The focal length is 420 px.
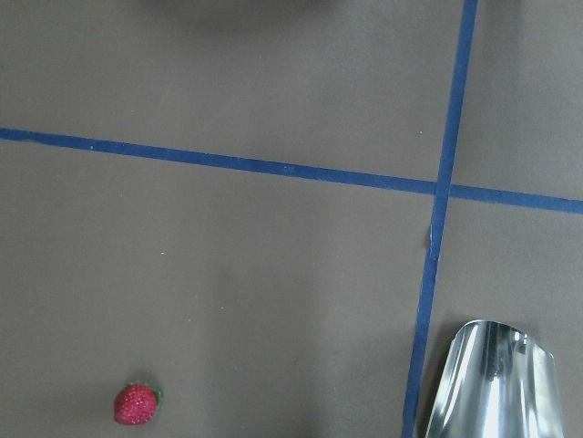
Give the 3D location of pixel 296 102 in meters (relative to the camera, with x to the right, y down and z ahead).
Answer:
(0.003, -0.091, 0.335)

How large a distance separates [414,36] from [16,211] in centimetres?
35.8

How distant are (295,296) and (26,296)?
0.755 ft

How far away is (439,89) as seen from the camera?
32.4 centimetres

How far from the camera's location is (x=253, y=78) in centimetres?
33.9

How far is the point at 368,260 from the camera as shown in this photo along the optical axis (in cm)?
33.0

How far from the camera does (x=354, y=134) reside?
1.086 ft

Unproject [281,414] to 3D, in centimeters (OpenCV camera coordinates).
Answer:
(-0.9, 15.8, 33.8)

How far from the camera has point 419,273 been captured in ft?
1.072

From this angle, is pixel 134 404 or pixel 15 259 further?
pixel 15 259

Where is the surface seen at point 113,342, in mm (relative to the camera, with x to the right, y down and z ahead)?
(-150, 104, 351)

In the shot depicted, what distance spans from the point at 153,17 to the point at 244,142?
129 millimetres

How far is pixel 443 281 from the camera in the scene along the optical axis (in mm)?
325

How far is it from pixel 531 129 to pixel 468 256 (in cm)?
10.7

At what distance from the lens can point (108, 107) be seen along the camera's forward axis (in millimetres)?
351

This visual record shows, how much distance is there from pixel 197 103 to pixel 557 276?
1.018ft

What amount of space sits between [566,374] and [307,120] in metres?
0.277

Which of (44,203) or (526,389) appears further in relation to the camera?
(44,203)

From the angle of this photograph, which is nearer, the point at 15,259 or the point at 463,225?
the point at 463,225

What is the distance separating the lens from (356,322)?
1.088ft

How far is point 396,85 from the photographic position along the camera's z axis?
328 mm
